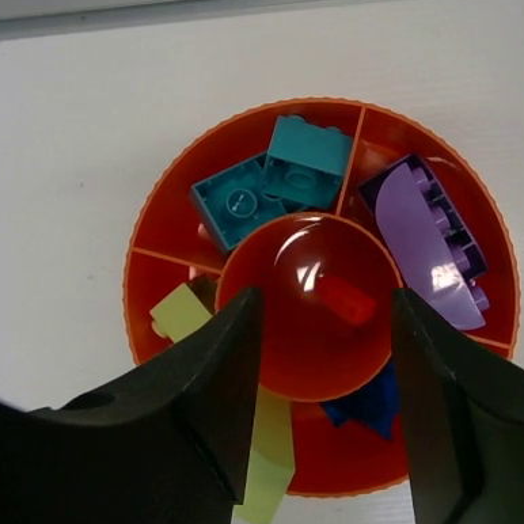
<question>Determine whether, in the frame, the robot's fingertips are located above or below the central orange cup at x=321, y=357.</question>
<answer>Above</answer>
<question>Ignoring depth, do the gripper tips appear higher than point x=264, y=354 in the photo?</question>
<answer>Yes</answer>
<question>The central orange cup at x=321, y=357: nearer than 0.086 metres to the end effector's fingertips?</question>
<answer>Yes</answer>
